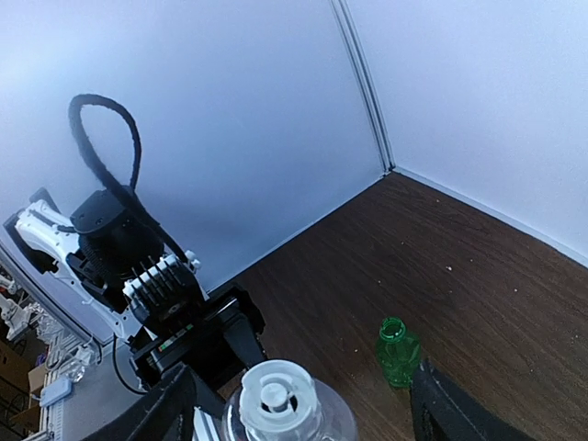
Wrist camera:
- I need the distance between the fingertips and the green bottle located at (399, 344). Report lengths in inches.
- That's about 11.7 in.
